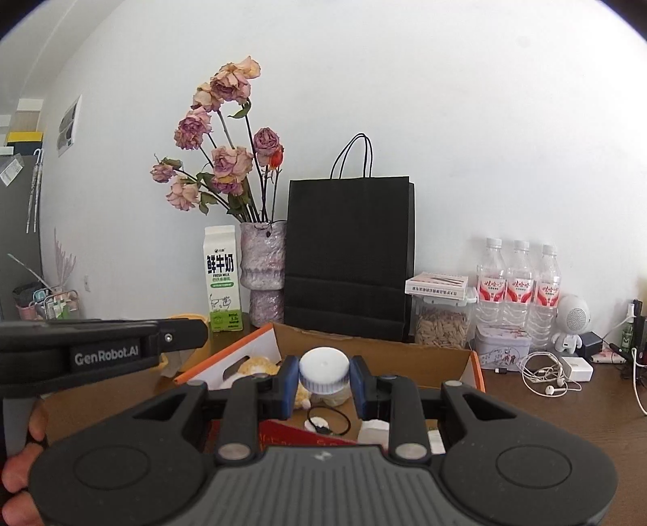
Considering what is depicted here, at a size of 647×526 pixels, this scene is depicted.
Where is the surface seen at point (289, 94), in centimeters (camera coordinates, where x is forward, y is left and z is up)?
(64.9, 9.0, 50.8)

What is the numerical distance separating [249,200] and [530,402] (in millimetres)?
636

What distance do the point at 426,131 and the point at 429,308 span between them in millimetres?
375

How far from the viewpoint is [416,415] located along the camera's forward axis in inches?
2.80

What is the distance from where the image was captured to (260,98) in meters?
0.68

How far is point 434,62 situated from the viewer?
0.50 metres

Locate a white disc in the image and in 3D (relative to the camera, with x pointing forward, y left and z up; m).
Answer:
(323, 422), at (0.338, 0.001, -0.156)

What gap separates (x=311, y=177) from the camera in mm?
675

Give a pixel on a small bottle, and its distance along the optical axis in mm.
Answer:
[323,370], 134 mm

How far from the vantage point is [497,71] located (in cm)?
44.9

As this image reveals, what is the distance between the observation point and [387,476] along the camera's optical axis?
0.05 meters

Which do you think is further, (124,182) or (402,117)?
(124,182)

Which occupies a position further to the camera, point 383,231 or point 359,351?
point 383,231

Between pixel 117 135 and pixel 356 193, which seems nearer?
pixel 356 193

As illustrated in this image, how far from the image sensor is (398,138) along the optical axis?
58.0cm

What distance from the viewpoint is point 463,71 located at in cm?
48.2

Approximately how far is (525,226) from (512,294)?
5.87 inches

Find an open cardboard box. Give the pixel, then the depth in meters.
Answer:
[372, 343], 0.441 meters

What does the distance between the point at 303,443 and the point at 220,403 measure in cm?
18.4

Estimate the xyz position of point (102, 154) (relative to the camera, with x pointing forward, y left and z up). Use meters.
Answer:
(1.032, 1.059, 0.658)
